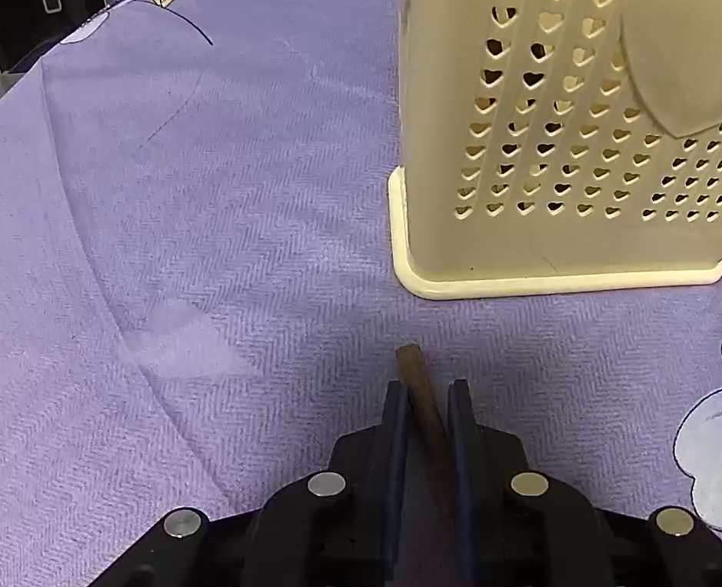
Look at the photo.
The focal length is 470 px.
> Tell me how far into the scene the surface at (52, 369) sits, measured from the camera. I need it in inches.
5.5 inches, roughly.
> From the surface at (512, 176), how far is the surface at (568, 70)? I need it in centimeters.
Just about 3.4 centimeters.
